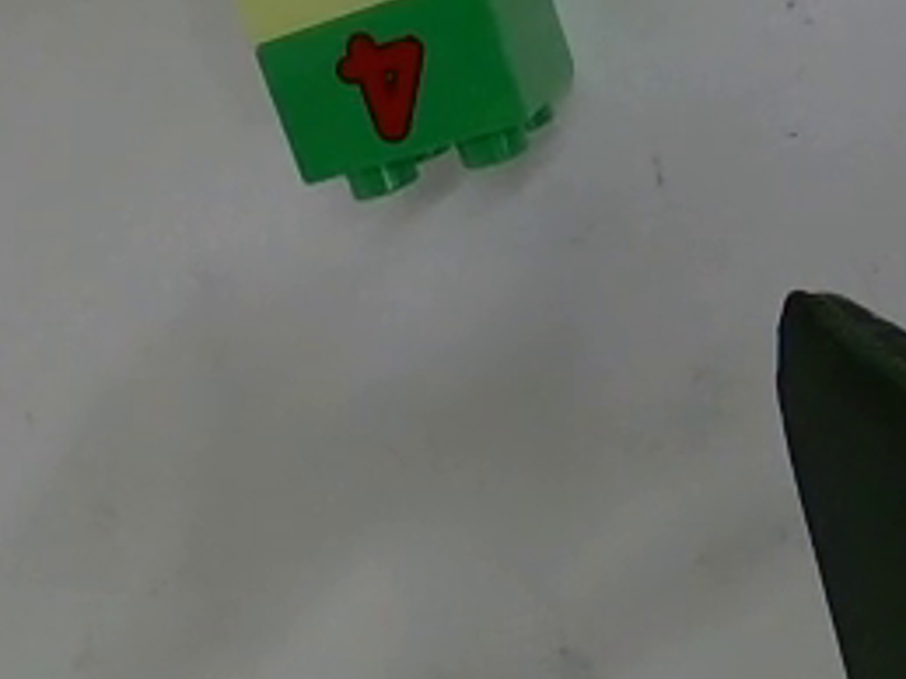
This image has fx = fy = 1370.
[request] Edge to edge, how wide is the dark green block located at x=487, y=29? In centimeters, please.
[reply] 1.9 centimeters.
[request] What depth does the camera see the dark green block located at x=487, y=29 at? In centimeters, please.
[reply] 16.6 centimeters.
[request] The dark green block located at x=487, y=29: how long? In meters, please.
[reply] 0.040 meters.
